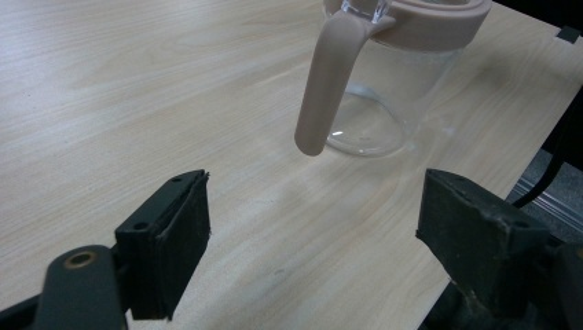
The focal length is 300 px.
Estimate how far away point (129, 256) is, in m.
0.065
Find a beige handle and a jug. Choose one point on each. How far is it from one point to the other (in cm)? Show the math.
Beige handle: pixel (347, 30), depth ≈ 11.7 cm
Jug: pixel (360, 113), depth ≈ 17.3 cm
Gap in the image plane ≈ 2.9 cm
Depth gap = 17.3 − 11.7 = 5.6 cm
Straight-line distance = √(gap in the image plane² + depth gap²) = √(2.9² + 5.6²) = 6.3 cm
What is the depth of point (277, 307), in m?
0.129
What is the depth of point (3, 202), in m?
0.143
